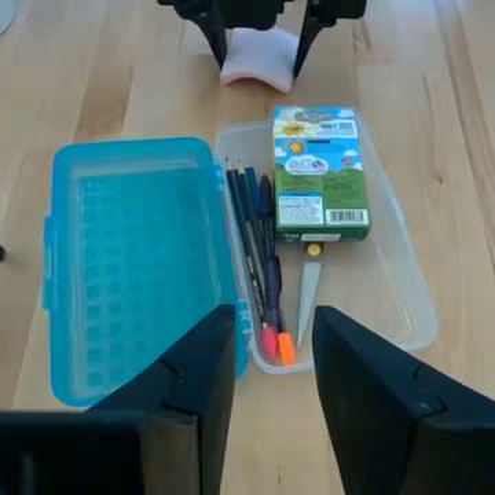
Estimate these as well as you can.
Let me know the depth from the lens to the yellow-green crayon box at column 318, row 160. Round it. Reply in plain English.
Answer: The z-distance from the camera to the yellow-green crayon box at column 318, row 160 is 36 cm.
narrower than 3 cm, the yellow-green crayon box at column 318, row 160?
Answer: No.
